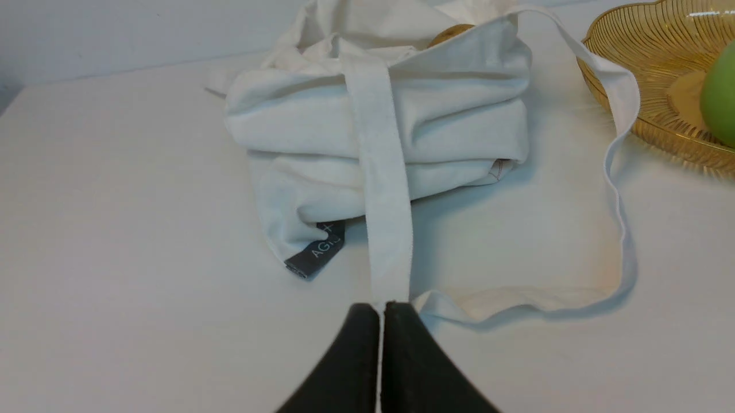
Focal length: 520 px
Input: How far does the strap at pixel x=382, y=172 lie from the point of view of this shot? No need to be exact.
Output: That's 0.28 m.
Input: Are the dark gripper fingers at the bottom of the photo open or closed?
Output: The gripper is closed or very nearly closed, with only a thin gap between the fingers.
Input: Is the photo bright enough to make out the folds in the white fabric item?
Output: Yes, the lighting is soft but bright enough to see the folds clearly.
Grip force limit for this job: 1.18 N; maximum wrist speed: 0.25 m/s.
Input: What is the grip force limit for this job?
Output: The grip force limit is 1.18 N.
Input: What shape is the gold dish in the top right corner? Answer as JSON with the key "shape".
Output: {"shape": "round"}
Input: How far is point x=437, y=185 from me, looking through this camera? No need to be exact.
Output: Close to 0.32 m.
